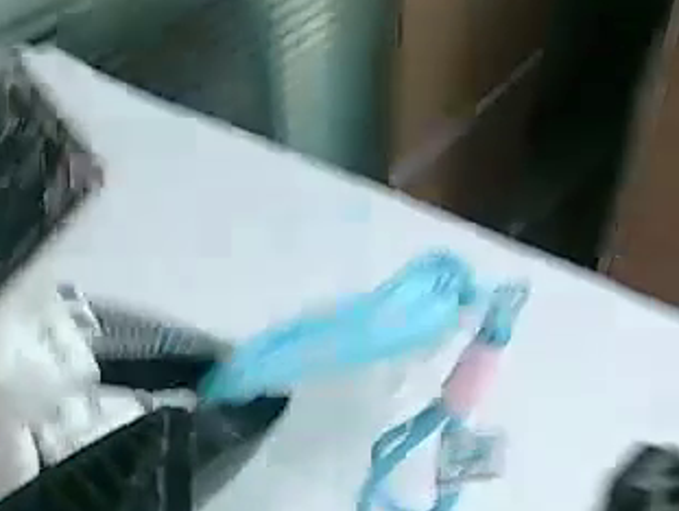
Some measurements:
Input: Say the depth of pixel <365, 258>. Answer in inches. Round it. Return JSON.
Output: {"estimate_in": 24}
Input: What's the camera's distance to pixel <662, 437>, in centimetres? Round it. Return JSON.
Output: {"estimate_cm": 52}
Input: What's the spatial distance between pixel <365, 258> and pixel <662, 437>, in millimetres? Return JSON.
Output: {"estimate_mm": 201}
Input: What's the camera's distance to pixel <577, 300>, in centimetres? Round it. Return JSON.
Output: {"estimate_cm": 60}
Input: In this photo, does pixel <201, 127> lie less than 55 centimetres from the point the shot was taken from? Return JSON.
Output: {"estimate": false}
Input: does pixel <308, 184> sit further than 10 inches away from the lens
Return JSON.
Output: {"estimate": true}
